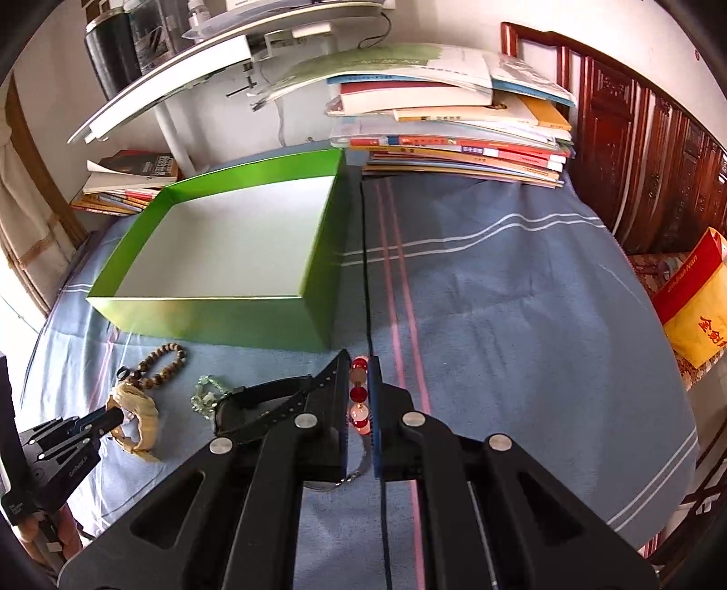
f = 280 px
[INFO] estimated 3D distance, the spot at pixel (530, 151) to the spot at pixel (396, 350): 305 millimeters.
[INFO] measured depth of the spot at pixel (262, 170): 305 millimeters.
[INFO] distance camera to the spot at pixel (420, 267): 253 millimeters.
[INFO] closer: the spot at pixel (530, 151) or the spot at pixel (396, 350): The spot at pixel (396, 350).
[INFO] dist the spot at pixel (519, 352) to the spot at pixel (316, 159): 283 millimeters.
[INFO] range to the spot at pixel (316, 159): 290 millimeters.
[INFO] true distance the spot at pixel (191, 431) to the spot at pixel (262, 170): 294 millimeters.
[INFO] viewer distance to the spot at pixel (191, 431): 183 millimeters.
